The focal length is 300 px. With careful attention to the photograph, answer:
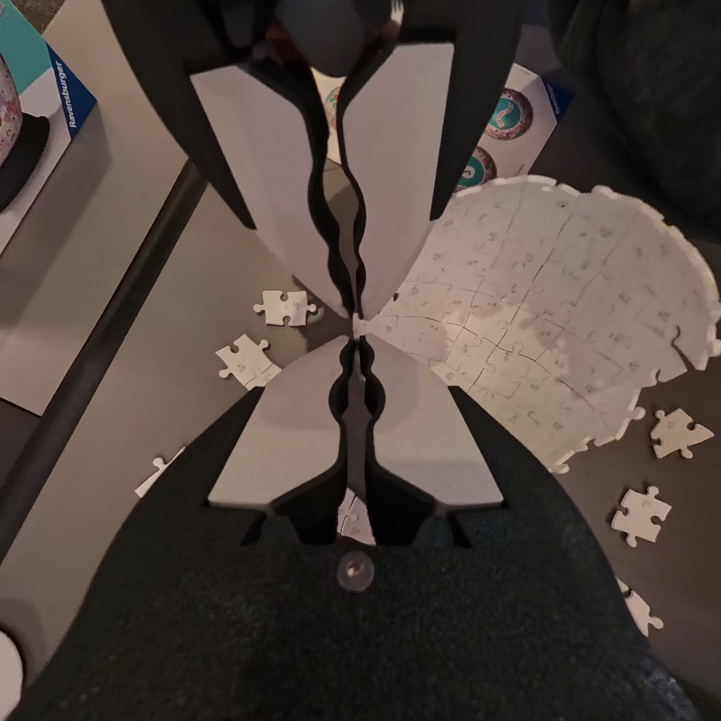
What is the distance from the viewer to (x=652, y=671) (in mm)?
42

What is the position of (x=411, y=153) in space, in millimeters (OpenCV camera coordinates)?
(14, -56, 82)

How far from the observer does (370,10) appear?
63 millimetres

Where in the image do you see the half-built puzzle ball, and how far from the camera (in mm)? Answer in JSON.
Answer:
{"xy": [546, 312], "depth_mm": 172}

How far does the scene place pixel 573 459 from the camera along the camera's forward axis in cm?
20.1

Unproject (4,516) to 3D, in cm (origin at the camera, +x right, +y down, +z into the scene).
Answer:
(-22.8, 10.0, 19.3)

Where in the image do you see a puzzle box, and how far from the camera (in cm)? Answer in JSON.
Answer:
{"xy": [47, 117], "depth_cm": 21.0}

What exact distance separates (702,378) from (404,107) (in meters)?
0.271

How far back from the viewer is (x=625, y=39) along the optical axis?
0.552 feet

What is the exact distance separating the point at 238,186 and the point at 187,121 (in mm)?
18

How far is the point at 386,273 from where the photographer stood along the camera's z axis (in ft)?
0.367

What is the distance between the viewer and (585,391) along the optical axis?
0.152 metres

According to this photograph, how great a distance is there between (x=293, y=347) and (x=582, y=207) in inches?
6.69

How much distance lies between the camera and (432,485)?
66 millimetres

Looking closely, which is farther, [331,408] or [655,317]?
[655,317]

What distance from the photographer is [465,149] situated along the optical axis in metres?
0.080

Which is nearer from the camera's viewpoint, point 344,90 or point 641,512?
point 344,90

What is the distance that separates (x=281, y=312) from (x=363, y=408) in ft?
0.286

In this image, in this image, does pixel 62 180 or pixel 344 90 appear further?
pixel 62 180
